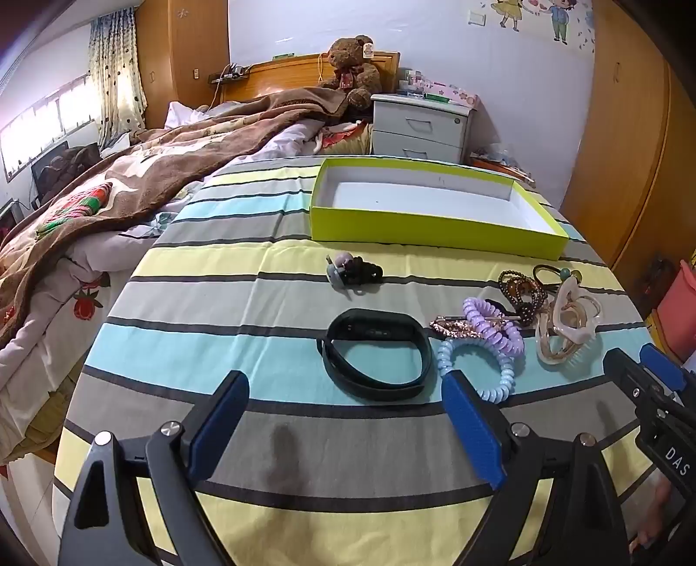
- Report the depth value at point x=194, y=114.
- 1.268 m
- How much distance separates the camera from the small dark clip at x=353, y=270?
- 0.193 m
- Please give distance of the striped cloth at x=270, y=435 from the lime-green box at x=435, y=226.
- 0.201 m
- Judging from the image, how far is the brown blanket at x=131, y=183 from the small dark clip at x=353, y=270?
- 0.853 m
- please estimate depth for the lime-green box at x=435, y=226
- 0.216 m
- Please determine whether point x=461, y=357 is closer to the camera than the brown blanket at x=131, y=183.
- yes
